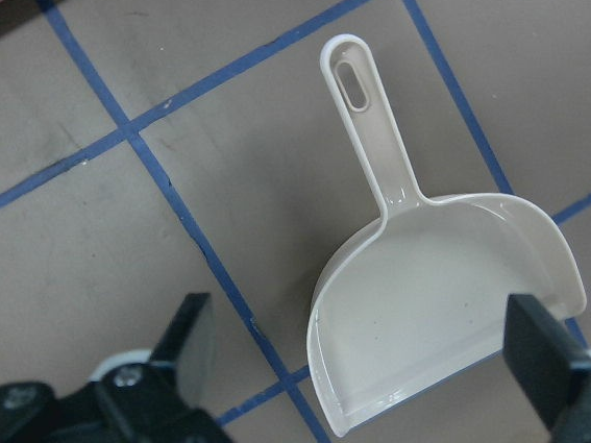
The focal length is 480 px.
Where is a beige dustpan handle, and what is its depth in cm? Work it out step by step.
Pixel: (347, 62)
Edge pixels: (336, 36), (405, 208)
Apparent span = sqrt((405 - 336)^2 + (208 - 36)^2) = 185 px
Physical span: about 14.7 cm
Distance = focal length * physical span / apparent span = 480 * 14.7 / 185 = 38.1 cm
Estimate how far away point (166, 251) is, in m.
0.372
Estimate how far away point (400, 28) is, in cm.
38.3
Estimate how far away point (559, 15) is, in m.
0.401
